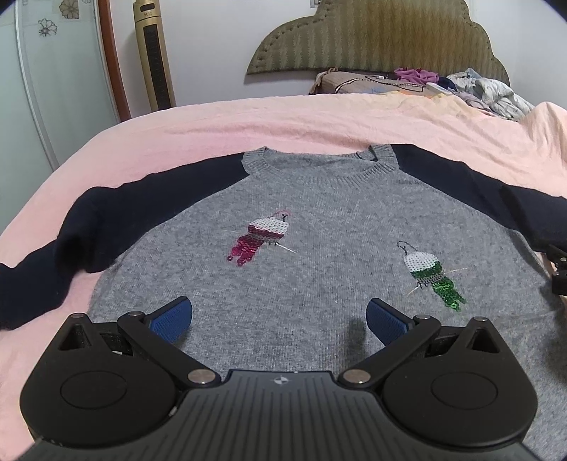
Along the viewing direction, how far away is point (231, 23)?
Answer:
1.012 m or so.
Which of these is closer to the viewer: point (276, 83) or point (305, 309)?
Answer:
The nearer one is point (305, 309).
Which is at a greater distance from the camera, point (316, 192) or point (355, 71)?
Answer:
point (355, 71)
Estimate the camera's range to point (327, 83).
Answer:
Maybe 1.093 m.
How far from the camera would you say point (134, 326) is?
Answer:
About 0.081 m from the camera.
How far is it from point (231, 23) over to point (276, 83)?
Answer:
They're about 0.435 m apart.
Please compute the straight-line distance between point (305, 309) and point (134, 326).
Answer:
Around 0.109 m, point to point.
